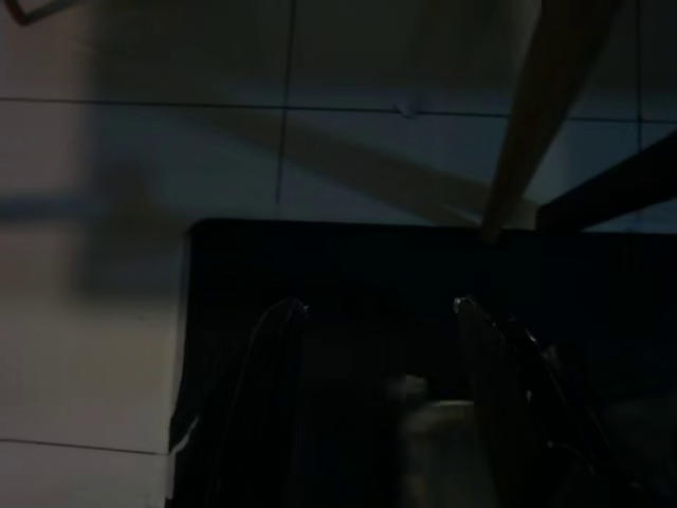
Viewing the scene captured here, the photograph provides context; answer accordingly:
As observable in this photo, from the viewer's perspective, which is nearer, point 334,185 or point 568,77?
point 568,77

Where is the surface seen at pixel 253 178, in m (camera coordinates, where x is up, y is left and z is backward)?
(0.125, 0.154, -0.730)

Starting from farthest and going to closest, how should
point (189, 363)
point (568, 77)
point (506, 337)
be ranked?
point (189, 363) → point (568, 77) → point (506, 337)

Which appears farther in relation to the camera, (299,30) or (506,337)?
(299,30)

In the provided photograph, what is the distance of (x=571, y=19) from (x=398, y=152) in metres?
0.452

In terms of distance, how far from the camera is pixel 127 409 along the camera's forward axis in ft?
2.234

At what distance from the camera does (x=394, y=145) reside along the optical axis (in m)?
0.722

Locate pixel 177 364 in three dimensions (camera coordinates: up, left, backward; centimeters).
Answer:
(-18.2, 26.9, -68.7)

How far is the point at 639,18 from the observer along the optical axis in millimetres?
733

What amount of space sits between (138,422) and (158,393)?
55 mm

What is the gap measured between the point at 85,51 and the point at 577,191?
878 millimetres

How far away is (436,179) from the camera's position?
707 mm

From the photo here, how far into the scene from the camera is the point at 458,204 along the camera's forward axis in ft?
2.288

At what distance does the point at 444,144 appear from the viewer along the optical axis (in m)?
0.716

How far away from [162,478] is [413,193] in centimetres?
60.1

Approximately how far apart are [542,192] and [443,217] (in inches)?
6.45

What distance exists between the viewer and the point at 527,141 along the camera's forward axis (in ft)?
1.290

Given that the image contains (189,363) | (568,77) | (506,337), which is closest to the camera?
(506,337)

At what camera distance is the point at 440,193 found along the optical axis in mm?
703

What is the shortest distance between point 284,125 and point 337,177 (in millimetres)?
135

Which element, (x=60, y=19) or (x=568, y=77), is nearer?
(x=568, y=77)

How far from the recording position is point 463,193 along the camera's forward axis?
700mm

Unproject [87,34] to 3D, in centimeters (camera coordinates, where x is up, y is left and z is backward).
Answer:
(41.0, 48.5, -80.1)
